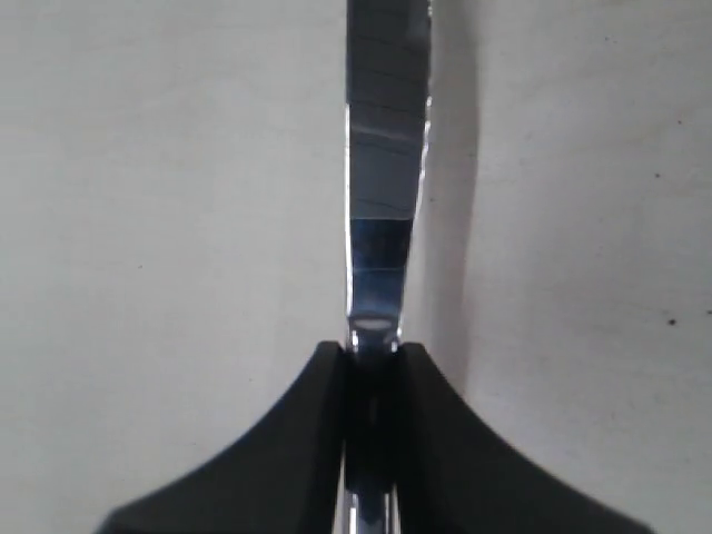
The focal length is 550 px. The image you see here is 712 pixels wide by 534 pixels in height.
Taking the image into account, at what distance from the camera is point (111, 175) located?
8.33 inches

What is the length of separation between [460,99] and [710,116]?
0.066 m

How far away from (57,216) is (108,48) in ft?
0.227

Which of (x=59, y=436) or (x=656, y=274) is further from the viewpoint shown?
(x=59, y=436)

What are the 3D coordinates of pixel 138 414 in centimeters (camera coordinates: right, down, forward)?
(-8.2, 6.5, 21.0)

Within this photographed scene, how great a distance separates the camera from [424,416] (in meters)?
0.085

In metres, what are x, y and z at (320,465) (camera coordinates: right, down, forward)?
(-0.004, 0.029, 0.071)

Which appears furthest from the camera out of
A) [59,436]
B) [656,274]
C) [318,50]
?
[59,436]

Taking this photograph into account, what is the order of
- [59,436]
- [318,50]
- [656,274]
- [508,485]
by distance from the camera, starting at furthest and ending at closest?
[59,436], [318,50], [656,274], [508,485]

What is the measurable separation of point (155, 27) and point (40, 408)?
0.521 feet

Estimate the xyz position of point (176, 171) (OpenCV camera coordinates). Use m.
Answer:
(-0.065, -0.026, 0.201)

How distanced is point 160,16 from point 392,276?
15.3 cm

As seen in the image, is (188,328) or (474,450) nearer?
(474,450)

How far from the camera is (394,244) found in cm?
10.4

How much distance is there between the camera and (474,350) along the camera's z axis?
16.6cm

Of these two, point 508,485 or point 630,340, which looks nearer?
point 508,485

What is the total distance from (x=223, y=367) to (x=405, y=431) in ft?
0.379

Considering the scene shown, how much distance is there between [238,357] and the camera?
0.194 metres

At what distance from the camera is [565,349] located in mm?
157

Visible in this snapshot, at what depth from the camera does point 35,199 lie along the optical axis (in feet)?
0.739

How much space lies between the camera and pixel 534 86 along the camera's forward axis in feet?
0.521

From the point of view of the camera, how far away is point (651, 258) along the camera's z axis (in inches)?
5.90
